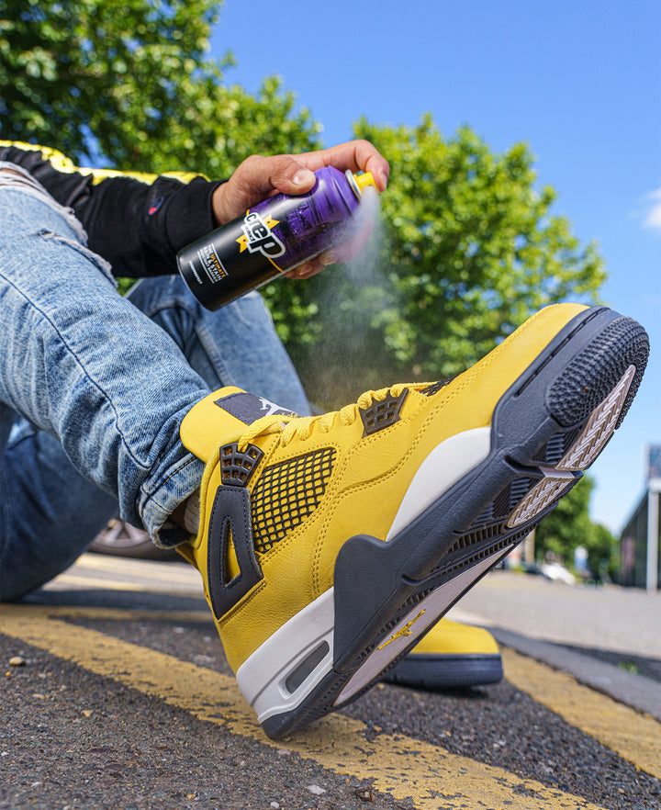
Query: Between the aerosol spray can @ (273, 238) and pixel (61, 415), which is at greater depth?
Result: the aerosol spray can @ (273, 238)
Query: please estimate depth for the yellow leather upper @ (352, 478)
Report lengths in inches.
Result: about 20in
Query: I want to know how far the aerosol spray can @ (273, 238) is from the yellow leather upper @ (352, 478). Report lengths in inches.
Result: about 10in
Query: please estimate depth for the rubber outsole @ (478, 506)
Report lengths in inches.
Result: about 19in
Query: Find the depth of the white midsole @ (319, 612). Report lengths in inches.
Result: about 20in
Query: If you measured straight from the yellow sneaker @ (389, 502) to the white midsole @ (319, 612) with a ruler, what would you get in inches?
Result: about 3in
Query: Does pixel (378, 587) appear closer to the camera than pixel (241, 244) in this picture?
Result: yes
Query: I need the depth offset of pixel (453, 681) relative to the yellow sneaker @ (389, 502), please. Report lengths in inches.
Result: about 10in
